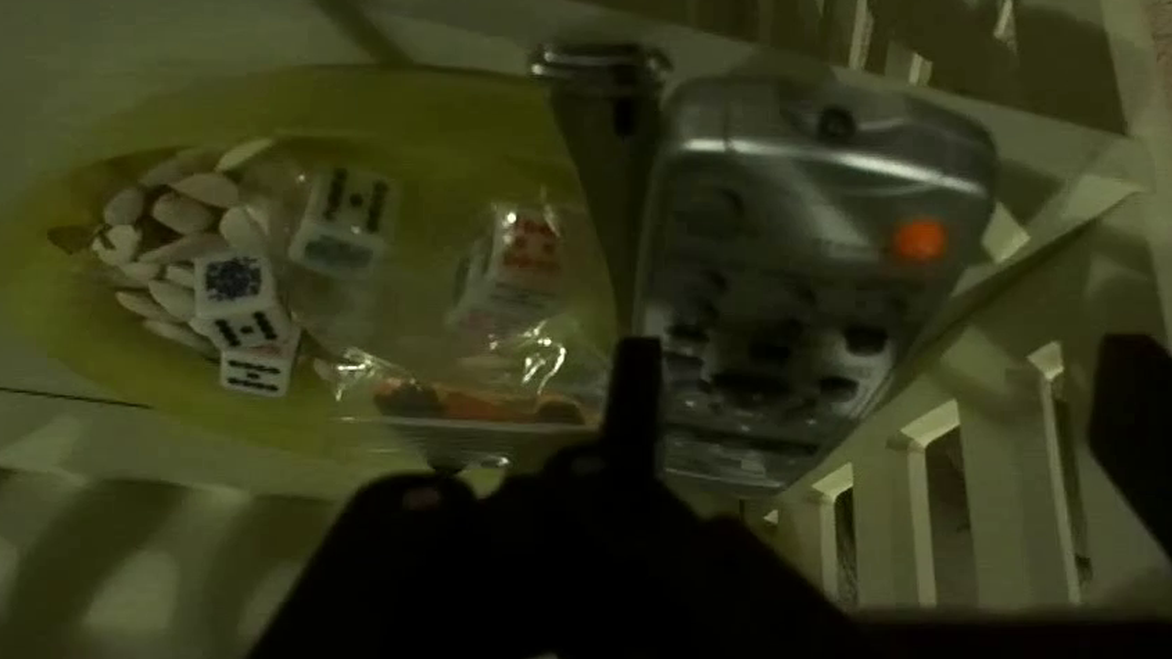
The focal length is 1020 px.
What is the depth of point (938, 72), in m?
0.300
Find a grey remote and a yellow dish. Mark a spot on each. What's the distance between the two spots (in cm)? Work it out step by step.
Grey remote: pixel (795, 272), depth ≈ 15.1 cm
Yellow dish: pixel (122, 368), depth ≈ 24.7 cm
Difference across the image ≈ 15.6 cm
Depth difference = 24.7 − 15.1 = 9.6 cm
Total distance = √(difference across the image² + depth difference²) = √(15.6² + 9.6²) = 18.3 cm
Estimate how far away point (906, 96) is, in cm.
13.5
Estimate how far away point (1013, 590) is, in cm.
22.5
